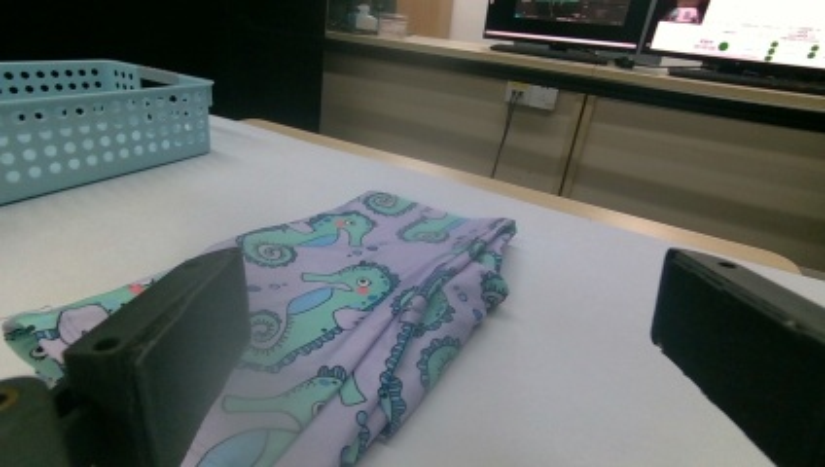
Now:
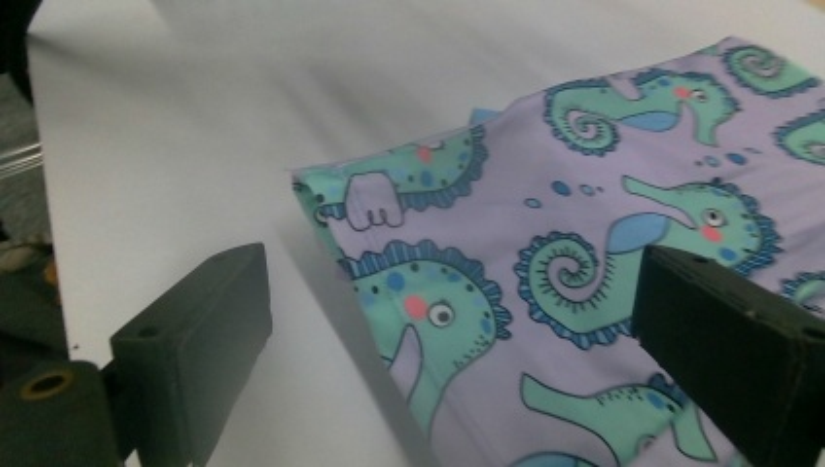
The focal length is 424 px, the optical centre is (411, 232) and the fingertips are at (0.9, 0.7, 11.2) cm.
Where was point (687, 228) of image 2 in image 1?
[346, 291]
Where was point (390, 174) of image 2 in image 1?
[103, 304]
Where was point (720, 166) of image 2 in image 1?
[364, 254]
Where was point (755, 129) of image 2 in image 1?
[386, 233]
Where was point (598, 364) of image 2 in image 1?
[286, 377]
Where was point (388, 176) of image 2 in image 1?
[101, 306]
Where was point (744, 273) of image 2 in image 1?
[379, 302]
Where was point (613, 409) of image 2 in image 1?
[296, 396]
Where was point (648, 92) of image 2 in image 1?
[318, 227]
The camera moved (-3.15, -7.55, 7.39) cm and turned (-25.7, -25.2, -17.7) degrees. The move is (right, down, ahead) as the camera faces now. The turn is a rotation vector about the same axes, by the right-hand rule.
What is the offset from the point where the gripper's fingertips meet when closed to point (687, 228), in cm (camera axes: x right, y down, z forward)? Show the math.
In image 1: (346, 291)
Lens distortion: small
Without the rotation = (346, 291) rotated by (25.7, 25.2, 17.7) degrees = (554, 101)
Shift in x = 554 - 687 = -133 px
Pixels from centre = 554 - 411 = 143 px
Depth = (focal length · move right - pixels from centre · move ahead) / shift = (424 · (-3.15) - 143 · 7.39) / (-133) = (-1335.6 - 1056.77) / (-133) = -2392.37 / (-133) = 18.0 cm
Right of the camera = (x - centre x) · depth / focal length = (687 - 411) · 18.0 / 424 = 11.7 cm
Down from the camera = (y - centre y) · depth / focal length = (228 - 232) · 18.0 / 424 = -0.2 cm
Offset = (right, down, depth) - fingertips = (11.7, -0.2, 18.0) - (0.9, 0.7, 11.2) = (10.8, -0.9, 6.8) cm
Between the fingers? no
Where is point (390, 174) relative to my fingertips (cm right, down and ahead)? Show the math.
In image 1: (103, 304)
Lens distortion: small
Without the rotation = (103, 304) rotated by (25.7, 25.2, 17.7) degrees = (341, 54)
Shift in y = 54 - 174 = -120 px
Pixels from centre = 54 - 232 = -178 px
Depth = (focal length · move down - pixels from centre · move ahead) / shift = (424 · (-7.55) - (-178) · 7.39) / (-120) = (-3201.2 - (-1315.42)) / (-120) = -1885.78 / (-120) = 15.7 cm
Right of the camera = (x - centre x) · depth / focal length = (390 - 411) · 15.7 / 424 = -0.8 cm
Down from the camera = (y - centre y) · depth / focal length = (174 - 232) · 15.7 / 424 = -2.1 cm
Offset = (right, down, depth) - fingertips = (-0.8, -2.1, 15.7) - (0.9, 0.7, 11.2) = (-1.7, -2.8, 4.5) cm
Between the fingers? no
